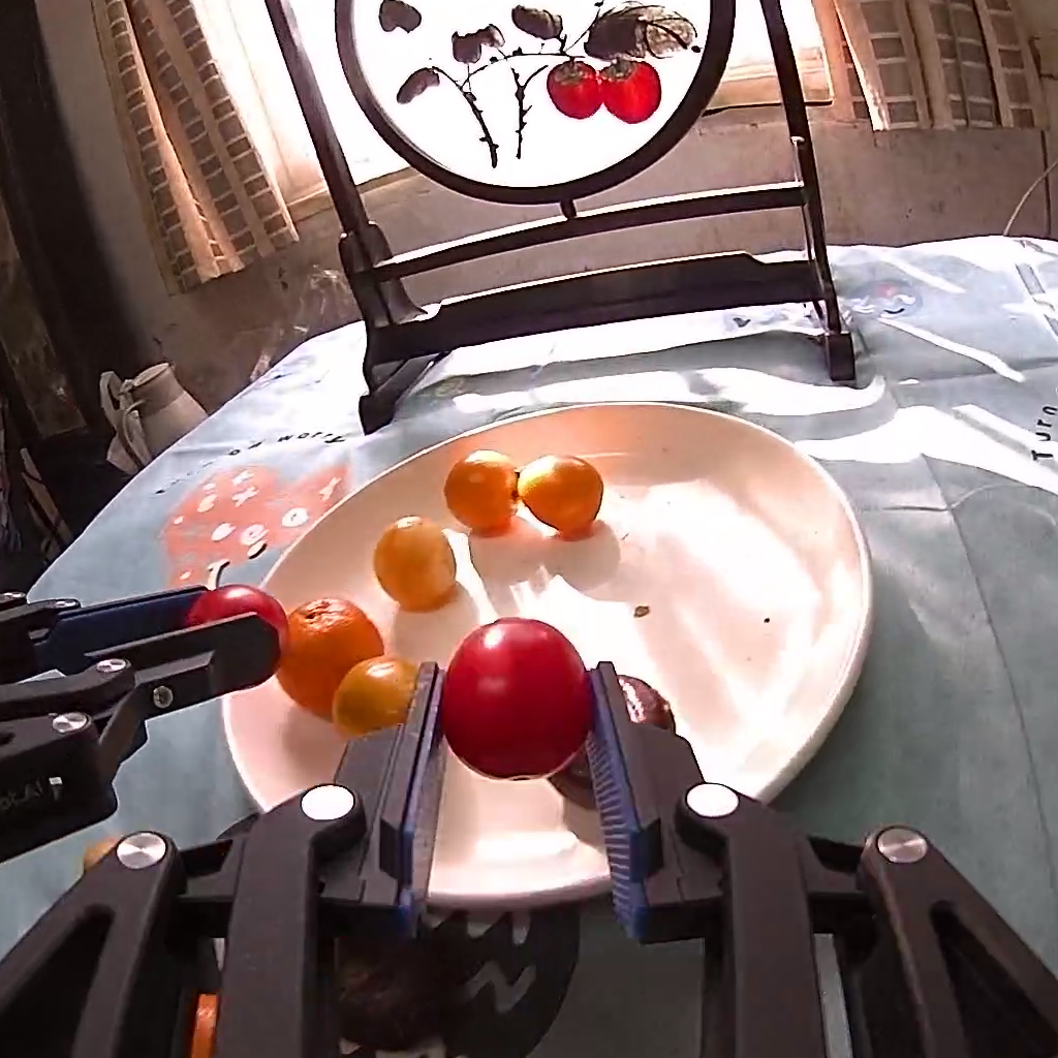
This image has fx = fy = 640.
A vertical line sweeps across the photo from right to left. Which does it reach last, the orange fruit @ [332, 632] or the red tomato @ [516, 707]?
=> The orange fruit.
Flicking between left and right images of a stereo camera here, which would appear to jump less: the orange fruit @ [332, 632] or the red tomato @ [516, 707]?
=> The orange fruit.
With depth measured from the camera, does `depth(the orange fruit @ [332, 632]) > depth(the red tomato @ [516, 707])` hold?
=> Yes.
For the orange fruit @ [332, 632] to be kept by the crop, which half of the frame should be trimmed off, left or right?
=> Right.
